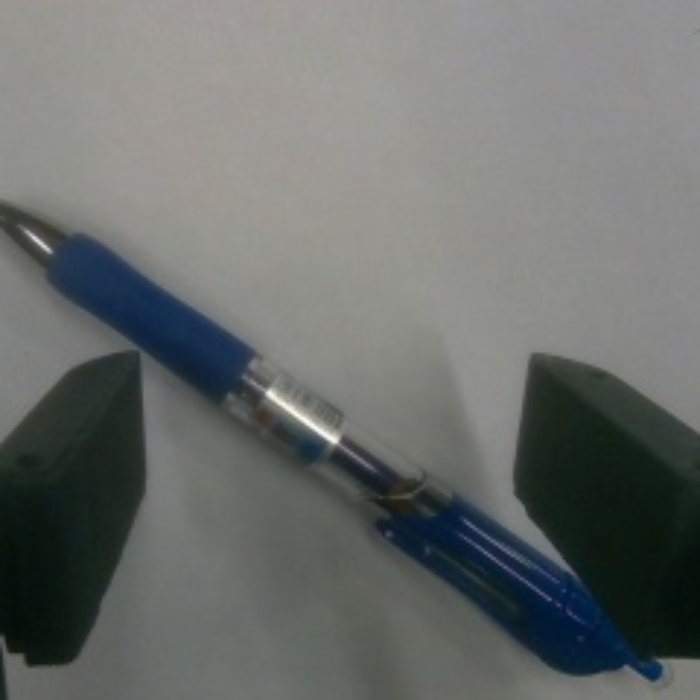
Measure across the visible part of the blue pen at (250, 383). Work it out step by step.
Real span ≈ 13.4 cm
Opposite edges: (28, 214), (622, 667)
Span in pixels = √((622 − 28)² + (667 − 214)²) = 747 px
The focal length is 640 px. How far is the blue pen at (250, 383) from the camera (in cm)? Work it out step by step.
Distance = focal length × real span / span in pixels = 640 × 13.4 / 747 = 11.5 cm
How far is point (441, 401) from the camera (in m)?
0.123
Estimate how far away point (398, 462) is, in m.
0.115
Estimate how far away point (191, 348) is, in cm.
11.2
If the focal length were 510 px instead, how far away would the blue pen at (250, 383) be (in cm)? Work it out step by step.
Distance = focal length × real span / span in pixels = 510 × 13.4 / 747 = 9.1 cm
